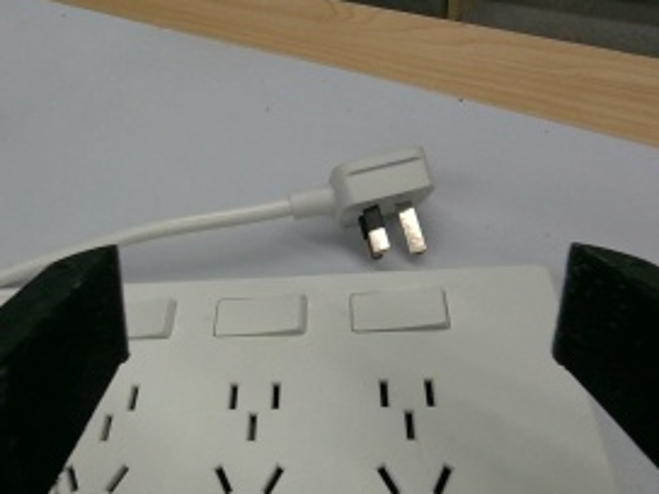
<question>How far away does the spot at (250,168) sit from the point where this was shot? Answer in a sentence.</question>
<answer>Looking through the camera, the spot at (250,168) is about 244 mm away.</answer>
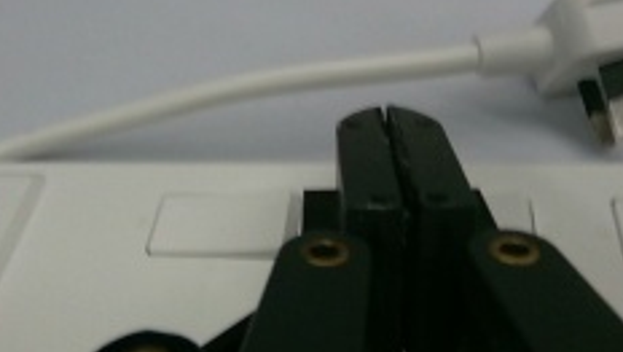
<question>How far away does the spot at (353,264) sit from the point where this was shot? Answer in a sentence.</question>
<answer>Looking through the camera, the spot at (353,264) is about 71 mm away.</answer>
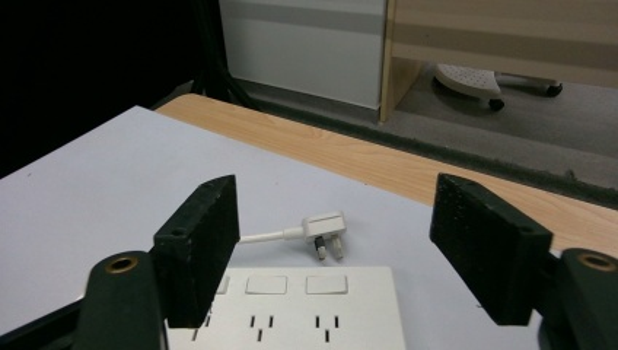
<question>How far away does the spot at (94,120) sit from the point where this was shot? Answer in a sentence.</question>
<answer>Looking through the camera, the spot at (94,120) is about 963 mm away.</answer>
